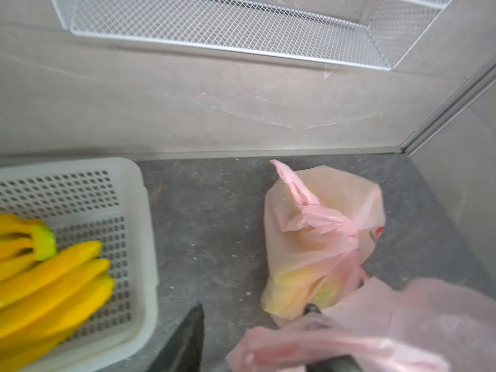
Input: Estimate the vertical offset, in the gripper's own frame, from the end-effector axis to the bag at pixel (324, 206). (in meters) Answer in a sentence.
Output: For the arm to point straight at the bag at pixel (324, 206), its up/down shift in the tool frame is 0.089 meters down.
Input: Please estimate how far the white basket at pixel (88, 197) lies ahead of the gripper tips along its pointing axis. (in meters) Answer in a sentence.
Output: Measured along the approach axis, the fingertips are short of the white basket at pixel (88, 197) by 0.279 meters.
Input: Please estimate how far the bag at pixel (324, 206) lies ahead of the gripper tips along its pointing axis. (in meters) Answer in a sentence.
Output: Measured along the approach axis, the fingertips are short of the bag at pixel (324, 206) by 0.242 meters.
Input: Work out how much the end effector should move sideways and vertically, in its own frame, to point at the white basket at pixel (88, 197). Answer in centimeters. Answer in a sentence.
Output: The alignment correction needed for the white basket at pixel (88, 197) in gripper coordinates is 28.1 centimeters left and 9.2 centimeters down.
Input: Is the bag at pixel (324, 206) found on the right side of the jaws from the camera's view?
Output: Yes
